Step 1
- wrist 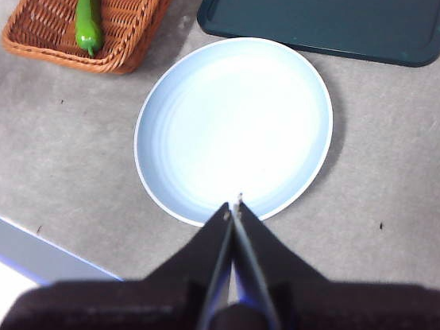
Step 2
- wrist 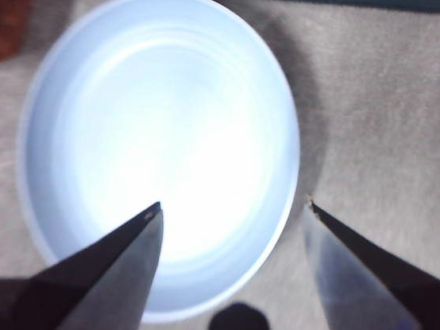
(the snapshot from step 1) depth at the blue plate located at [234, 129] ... 14.5 inches
